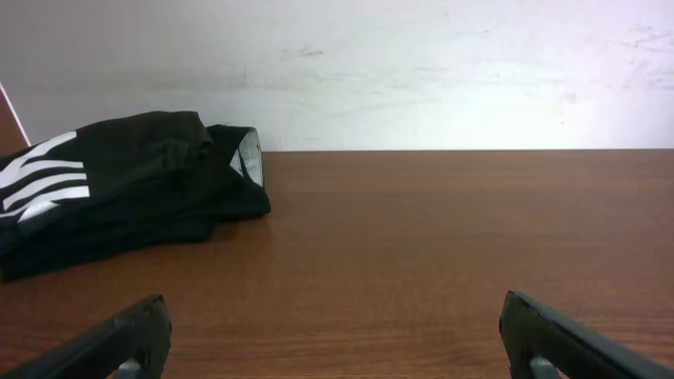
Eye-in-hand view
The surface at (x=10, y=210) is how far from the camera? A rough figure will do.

34 centimeters

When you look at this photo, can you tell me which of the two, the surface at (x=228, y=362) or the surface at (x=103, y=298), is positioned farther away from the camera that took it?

The surface at (x=103, y=298)

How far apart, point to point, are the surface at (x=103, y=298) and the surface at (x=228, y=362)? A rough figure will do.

15 centimeters

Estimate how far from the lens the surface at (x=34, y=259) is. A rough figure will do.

34 centimeters

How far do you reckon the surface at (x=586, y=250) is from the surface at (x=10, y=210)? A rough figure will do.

62 centimeters

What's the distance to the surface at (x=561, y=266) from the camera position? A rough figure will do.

36 centimeters

